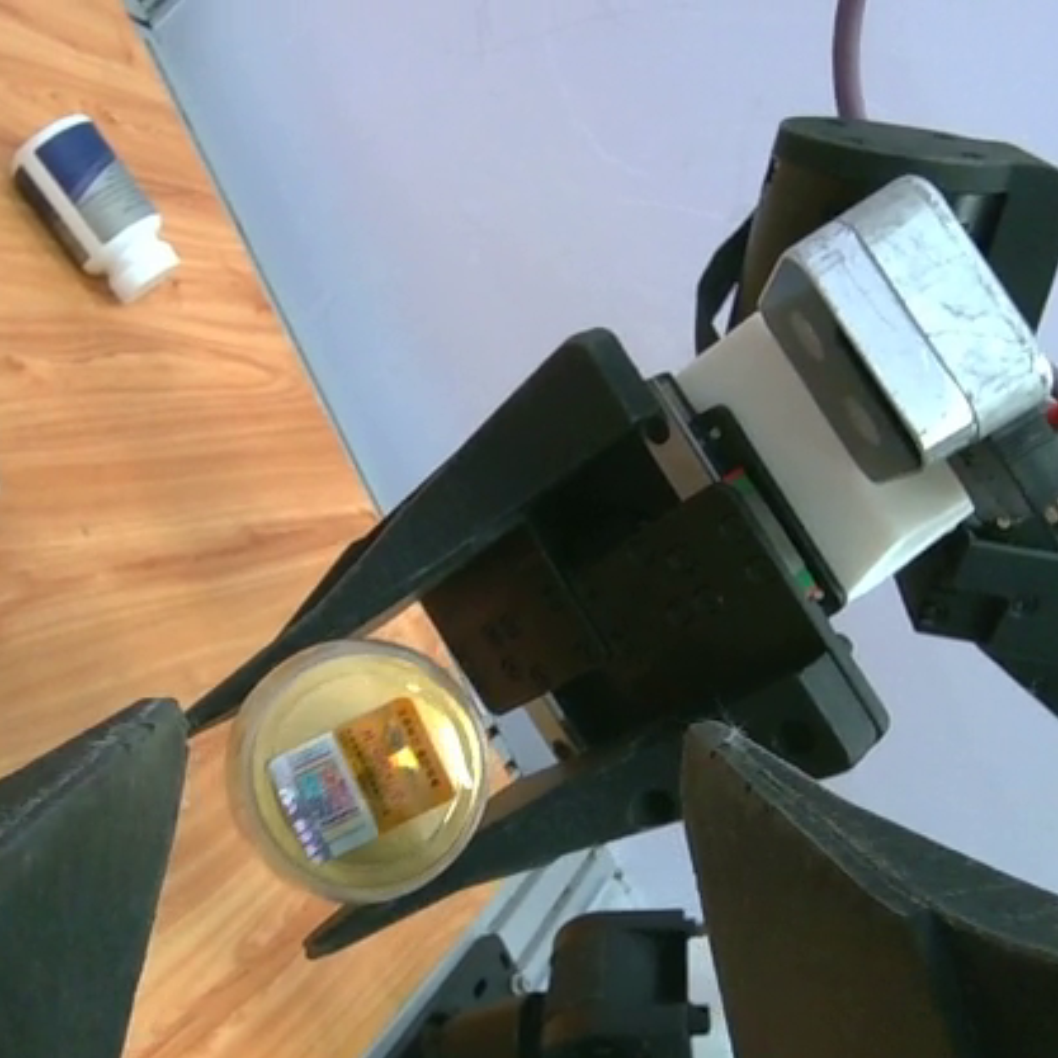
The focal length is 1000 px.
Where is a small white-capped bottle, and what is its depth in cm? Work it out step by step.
Location: (72, 176)
Edge pixels: (59, 238), (132, 179)
Apparent size = √((132 − 59)² + (238 − 179)²) = 94 px
True size ≈ 5.0 cm
Distance from the camera = focal length × true size / apparent size = 1000 × 5.0 / 94 = 53.2 cm
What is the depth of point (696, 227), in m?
0.669
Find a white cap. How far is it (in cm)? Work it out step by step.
Location: (145, 262)
Edge pixels: (112, 288), (167, 242)
Apparent size = √((167 − 112)² + (288 − 242)²) = 72 px
True size ≈ 3.9 cm
Distance from the camera = focal length × true size / apparent size = 1000 × 3.9 / 72 = 54.2 cm
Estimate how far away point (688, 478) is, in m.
0.205
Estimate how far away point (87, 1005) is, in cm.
11.2
